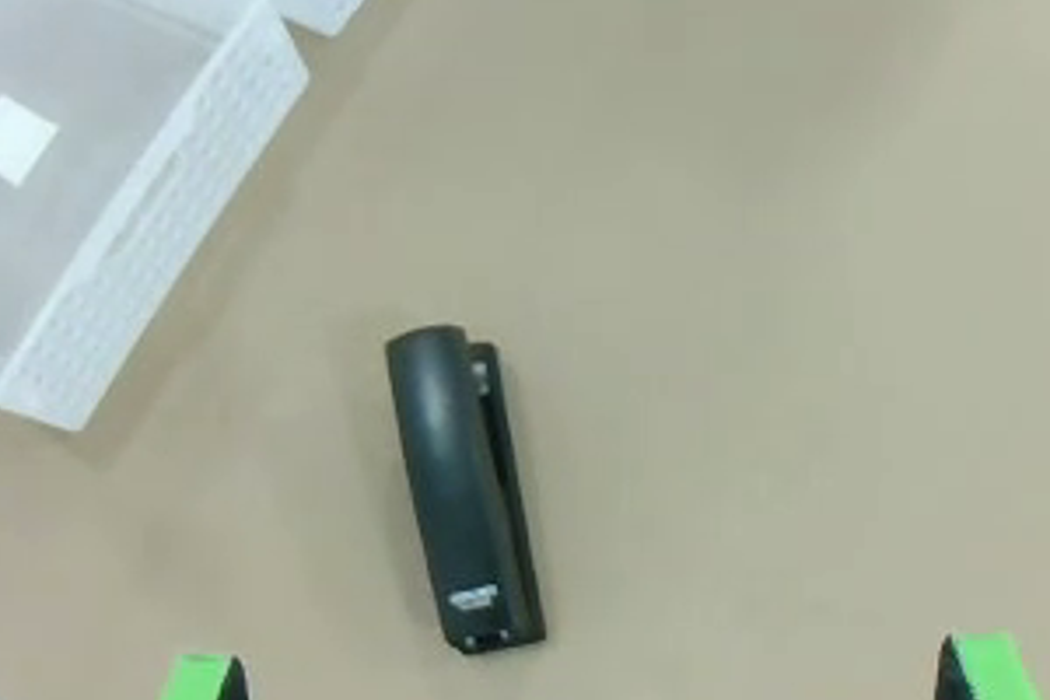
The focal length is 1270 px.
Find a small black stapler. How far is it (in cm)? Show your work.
Position in the image: (460, 484)
Edge pixels: (437, 328), (492, 649)
Size in the image = √((492 − 437)² + (649 − 328)²) = 326 px
Real size ≈ 11.6 cm
Depth = focal length × real size ÷ size in the image = 1270 × 11.6 ÷ 326 = 45.2 cm
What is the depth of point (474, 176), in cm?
53.2
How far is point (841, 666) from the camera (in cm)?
43.3
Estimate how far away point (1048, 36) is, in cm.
50.0
